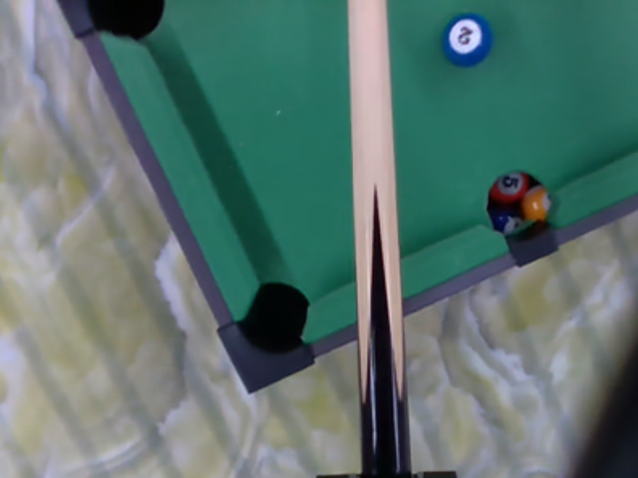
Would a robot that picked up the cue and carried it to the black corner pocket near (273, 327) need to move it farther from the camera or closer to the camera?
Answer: farther
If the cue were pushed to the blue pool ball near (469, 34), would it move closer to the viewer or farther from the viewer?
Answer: farther
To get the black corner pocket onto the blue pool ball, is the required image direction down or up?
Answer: up
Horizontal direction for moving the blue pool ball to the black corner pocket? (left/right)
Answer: left
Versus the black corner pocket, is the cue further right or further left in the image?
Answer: right
